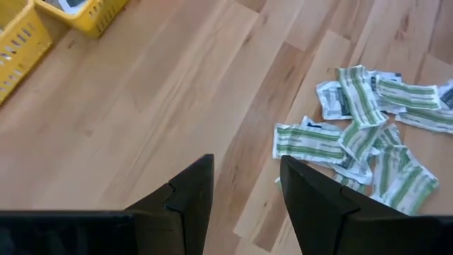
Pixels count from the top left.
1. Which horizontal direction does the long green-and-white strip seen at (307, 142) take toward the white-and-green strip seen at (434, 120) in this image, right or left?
right
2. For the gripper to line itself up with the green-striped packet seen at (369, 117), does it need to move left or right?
right
